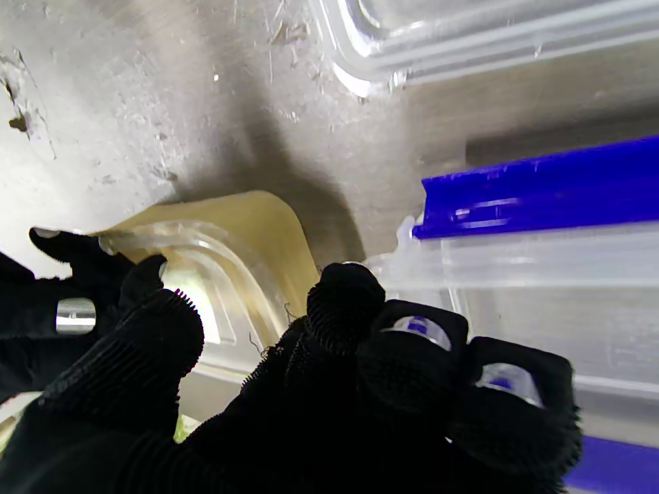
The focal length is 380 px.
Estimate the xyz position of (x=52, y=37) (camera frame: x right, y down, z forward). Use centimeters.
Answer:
(-17.1, -13.0, 21.6)

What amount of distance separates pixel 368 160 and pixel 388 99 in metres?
0.028

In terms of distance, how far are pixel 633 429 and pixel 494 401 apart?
0.189m

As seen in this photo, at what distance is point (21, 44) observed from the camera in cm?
23.2

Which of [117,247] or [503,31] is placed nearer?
[503,31]

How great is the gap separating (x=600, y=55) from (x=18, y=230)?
54.7 centimetres

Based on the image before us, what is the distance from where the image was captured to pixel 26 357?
0.504ft

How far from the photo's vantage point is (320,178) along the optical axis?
19.4cm

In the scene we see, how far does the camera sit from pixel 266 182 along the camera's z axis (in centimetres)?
21.1

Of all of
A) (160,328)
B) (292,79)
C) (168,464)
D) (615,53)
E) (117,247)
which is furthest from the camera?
(117,247)

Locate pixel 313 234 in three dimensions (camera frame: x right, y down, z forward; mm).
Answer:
(-10, -7, 218)

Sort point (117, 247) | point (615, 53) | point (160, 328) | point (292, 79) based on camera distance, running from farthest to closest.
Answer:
point (117, 247) > point (292, 79) > point (615, 53) > point (160, 328)

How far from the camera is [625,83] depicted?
0.416 feet

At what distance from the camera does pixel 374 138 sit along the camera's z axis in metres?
0.170

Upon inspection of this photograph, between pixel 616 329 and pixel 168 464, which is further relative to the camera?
pixel 616 329

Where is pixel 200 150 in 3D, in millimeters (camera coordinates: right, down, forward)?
(-78, -58, 219)

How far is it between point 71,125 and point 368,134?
0.229m

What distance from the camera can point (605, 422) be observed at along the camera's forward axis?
7.83 inches

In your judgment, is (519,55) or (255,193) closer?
(519,55)

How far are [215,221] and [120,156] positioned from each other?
135mm

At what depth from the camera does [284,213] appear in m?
0.206

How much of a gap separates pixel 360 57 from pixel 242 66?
0.195ft

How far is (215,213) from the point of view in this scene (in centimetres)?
18.4
